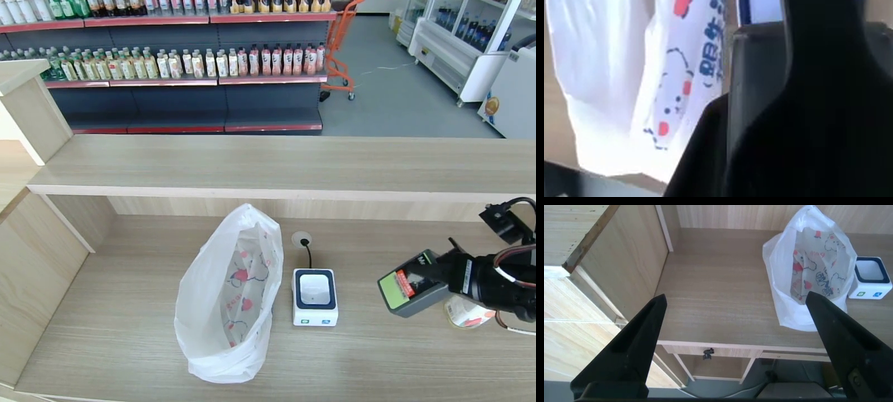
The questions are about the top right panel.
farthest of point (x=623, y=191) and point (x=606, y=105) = point (x=623, y=191)
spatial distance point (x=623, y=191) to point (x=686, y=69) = 1364 millimetres
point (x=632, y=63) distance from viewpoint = 505 millimetres
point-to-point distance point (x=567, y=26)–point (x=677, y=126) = 185 millimetres
